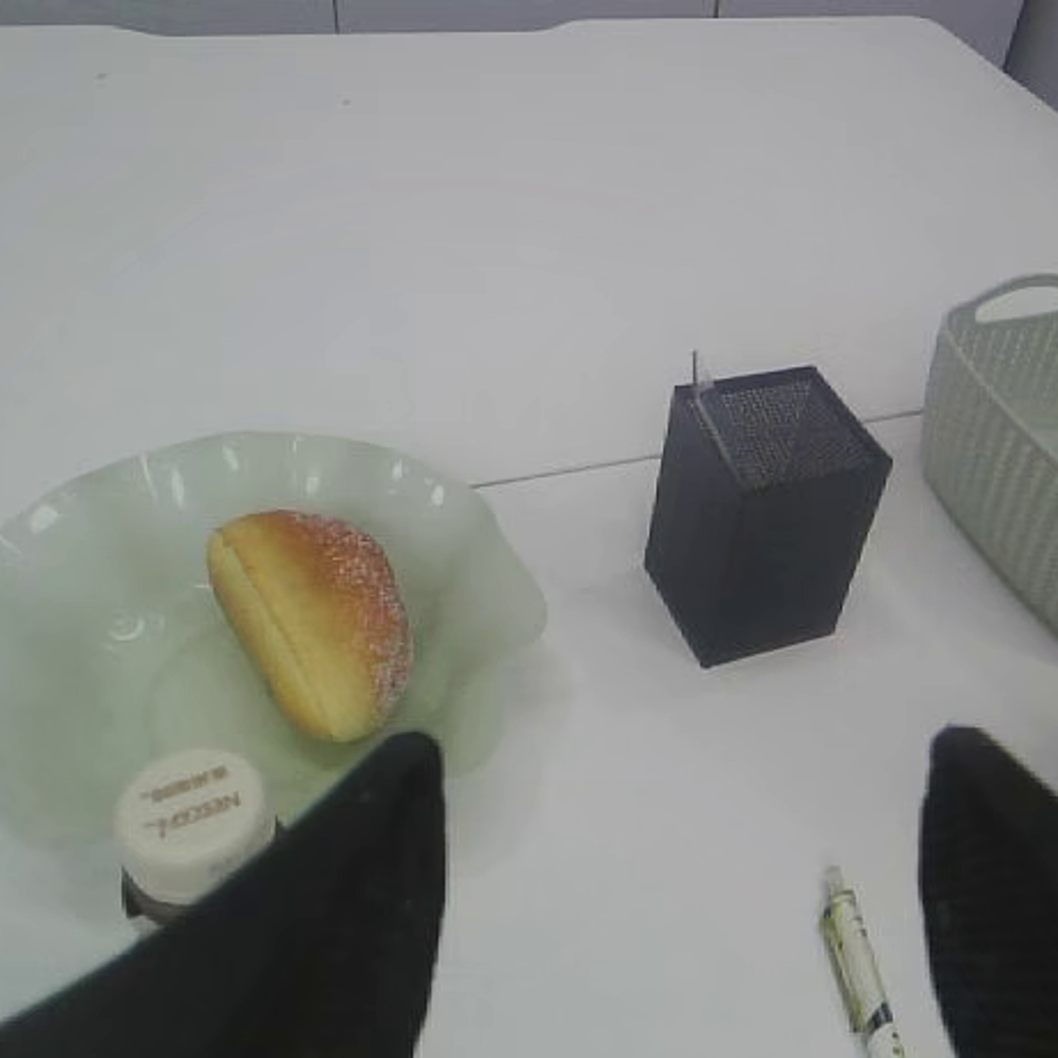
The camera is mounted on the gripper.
[request] Hey, how wide's the black pen holder at (772,476)?
[reply] 0.094 m.
[request] depth of the black pen holder at (772,476)
[reply] 0.448 m.
